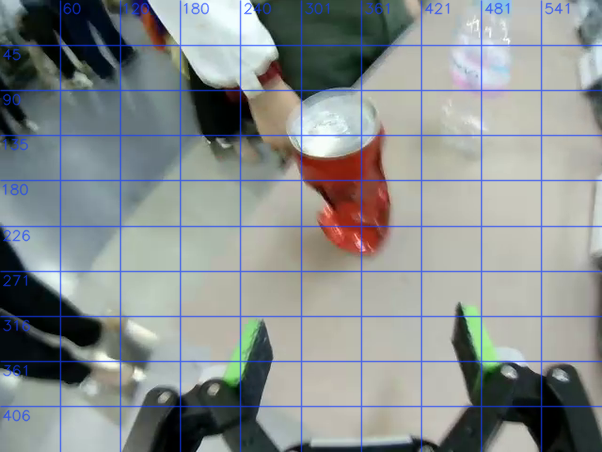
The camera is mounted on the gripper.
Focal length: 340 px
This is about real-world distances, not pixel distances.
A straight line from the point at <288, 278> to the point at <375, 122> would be 14 centimetres long.
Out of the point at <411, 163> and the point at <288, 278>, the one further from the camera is the point at <411, 163>.
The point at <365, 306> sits 25 centimetres from the camera.
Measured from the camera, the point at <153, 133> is 169 centimetres away.
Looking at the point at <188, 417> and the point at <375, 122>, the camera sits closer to the point at <188, 417>.
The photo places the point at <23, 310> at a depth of 64 centimetres.
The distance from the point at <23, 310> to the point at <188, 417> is 88 centimetres.
